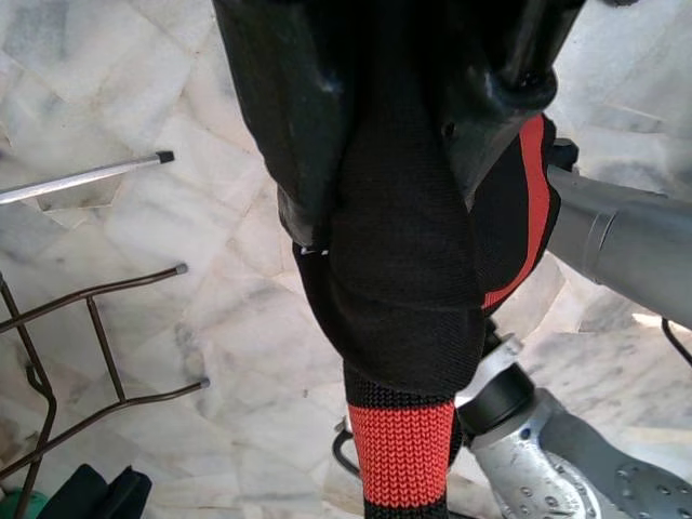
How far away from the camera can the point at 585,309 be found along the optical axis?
1033mm

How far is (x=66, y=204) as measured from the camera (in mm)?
1047

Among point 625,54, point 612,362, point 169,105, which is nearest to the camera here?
point 625,54

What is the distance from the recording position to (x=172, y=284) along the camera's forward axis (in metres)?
1.129

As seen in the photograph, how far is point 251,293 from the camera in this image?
3.693 feet

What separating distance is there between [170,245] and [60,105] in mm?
379

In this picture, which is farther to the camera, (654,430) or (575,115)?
(654,430)

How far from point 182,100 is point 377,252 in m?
0.974

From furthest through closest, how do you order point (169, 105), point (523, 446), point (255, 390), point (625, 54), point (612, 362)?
point (255, 390) > point (612, 362) > point (169, 105) > point (625, 54) > point (523, 446)

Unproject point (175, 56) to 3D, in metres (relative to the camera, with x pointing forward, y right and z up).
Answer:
(0.868, -0.342, 0.423)

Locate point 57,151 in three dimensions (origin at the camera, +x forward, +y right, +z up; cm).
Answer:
(98.8, -66.1, 26.3)

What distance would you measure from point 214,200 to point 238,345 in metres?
0.433

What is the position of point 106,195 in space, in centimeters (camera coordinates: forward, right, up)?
(102.2, -56.7, 16.9)

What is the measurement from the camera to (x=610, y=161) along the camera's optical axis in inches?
33.36

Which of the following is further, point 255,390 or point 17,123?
point 255,390

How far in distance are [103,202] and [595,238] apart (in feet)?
3.443

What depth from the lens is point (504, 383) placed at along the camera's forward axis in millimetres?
287

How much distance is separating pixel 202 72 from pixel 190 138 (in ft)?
0.458

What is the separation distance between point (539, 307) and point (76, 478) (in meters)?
0.995

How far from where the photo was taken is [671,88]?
2.564ft

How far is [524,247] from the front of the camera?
149 mm

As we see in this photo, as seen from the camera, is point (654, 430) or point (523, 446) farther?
point (654, 430)

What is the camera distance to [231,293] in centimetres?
112.9
